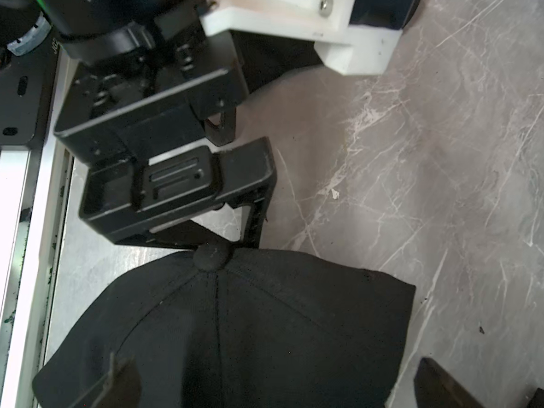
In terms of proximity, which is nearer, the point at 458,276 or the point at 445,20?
the point at 458,276

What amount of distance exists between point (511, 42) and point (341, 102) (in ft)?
0.554

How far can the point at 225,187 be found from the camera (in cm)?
10.7

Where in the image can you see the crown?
[249, 335]

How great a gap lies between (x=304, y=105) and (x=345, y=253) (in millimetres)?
114

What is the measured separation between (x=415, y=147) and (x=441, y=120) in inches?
1.33

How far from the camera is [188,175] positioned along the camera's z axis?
106mm

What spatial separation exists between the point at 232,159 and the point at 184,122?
2.0 cm

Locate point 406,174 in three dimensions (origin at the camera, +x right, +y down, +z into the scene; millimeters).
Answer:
(106, -22, 241)

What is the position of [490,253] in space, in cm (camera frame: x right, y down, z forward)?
(16.5, 3.4, 23.1)

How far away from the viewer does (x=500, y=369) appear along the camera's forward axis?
8.45 inches

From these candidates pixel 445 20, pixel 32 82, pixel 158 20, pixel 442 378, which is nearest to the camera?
pixel 442 378

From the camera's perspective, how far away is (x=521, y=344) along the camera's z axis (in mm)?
219

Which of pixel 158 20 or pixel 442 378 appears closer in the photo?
pixel 442 378

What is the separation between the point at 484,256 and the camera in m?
0.230

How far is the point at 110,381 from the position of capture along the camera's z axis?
83 mm

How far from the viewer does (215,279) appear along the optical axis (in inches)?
5.54

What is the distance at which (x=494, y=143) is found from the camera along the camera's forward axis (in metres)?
0.250
